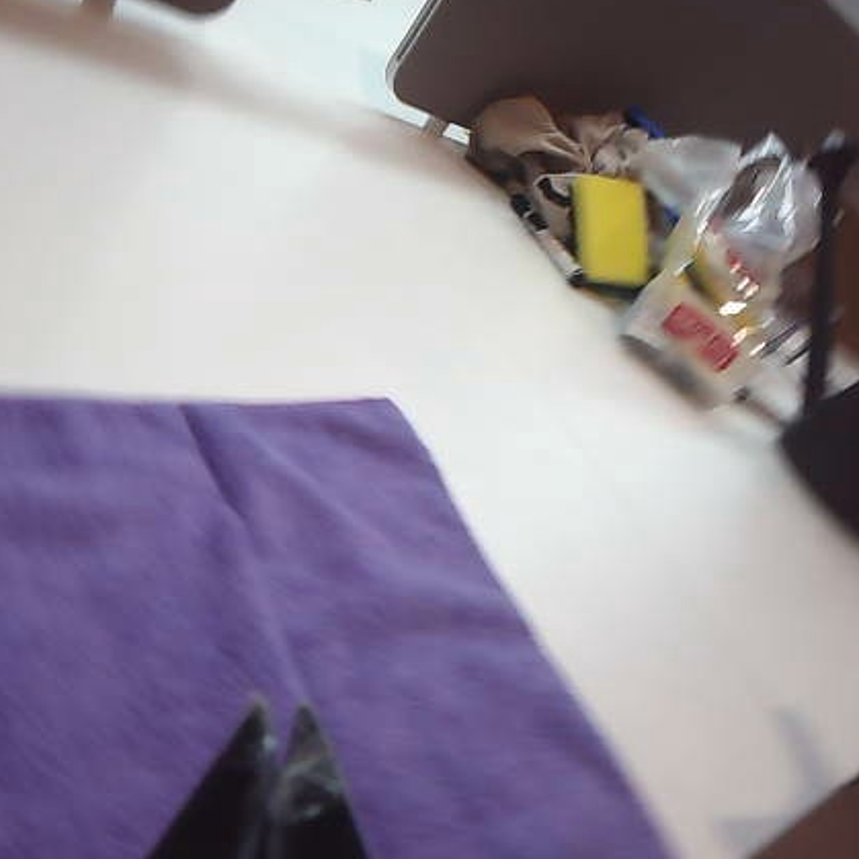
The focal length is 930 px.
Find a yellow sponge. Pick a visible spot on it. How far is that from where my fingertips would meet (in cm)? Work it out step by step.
Where the fingertips would meet: pixel (279, 742), depth ≈ 9.5 cm
Yellow sponge: pixel (609, 208), depth ≈ 91.4 cm
Ahead = object depth - fingertip depth = 91.4 - 9.5 = 81.9 cm
Right of the fingertips ≈ 24.4 cm
Down from the fingertips ≈ -19.6 cm
Total distance = sqrt(ahead^2 + right^2 + down^2) = sqrt(81.9^2 + 24.4^2 + (-19.6)^2) = 87.7 cm
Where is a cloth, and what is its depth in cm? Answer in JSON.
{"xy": [58, 591], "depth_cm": 30.1}
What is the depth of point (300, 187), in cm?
67.9
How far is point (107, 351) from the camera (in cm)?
41.1
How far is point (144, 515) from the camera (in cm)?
34.5
